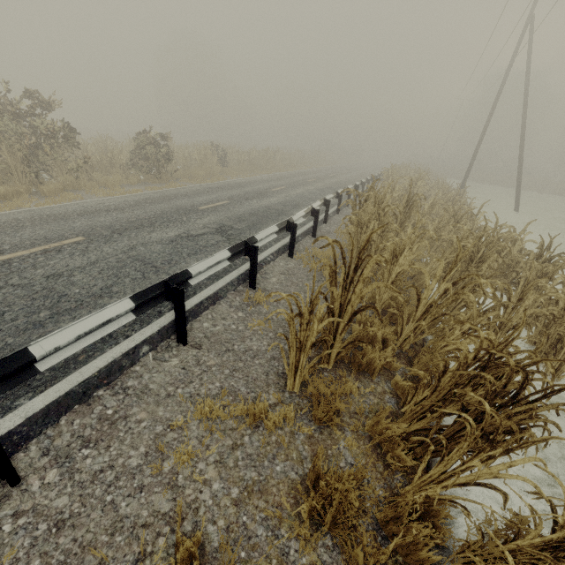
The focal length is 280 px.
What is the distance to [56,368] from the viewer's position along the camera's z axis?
3197 mm

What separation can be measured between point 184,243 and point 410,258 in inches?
199

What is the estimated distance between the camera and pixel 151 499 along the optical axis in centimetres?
233

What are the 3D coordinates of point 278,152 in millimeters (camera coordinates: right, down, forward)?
(-404, -13245, 28734)

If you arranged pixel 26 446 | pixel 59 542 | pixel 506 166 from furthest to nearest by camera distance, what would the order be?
pixel 506 166 > pixel 26 446 > pixel 59 542

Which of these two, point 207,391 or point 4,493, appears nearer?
point 4,493

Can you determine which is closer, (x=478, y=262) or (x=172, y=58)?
(x=478, y=262)

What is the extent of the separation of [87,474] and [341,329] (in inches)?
113

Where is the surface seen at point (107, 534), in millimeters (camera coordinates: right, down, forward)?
(-1302, 1873, 2100)

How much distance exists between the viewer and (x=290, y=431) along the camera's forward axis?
9.82 ft

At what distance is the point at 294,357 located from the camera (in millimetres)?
3229

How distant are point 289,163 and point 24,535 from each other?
33238 mm

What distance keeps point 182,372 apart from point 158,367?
0.30 metres

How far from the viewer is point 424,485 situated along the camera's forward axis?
8.22ft

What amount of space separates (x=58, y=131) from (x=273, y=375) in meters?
13.1

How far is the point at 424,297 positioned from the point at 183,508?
3.75 meters

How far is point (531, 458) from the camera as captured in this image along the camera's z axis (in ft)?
6.54

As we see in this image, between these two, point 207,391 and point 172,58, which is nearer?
point 207,391

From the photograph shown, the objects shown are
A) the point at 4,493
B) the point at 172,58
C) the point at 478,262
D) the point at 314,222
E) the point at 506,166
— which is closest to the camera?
the point at 4,493

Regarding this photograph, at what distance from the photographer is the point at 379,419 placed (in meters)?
3.00

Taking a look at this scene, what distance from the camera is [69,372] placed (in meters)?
3.18
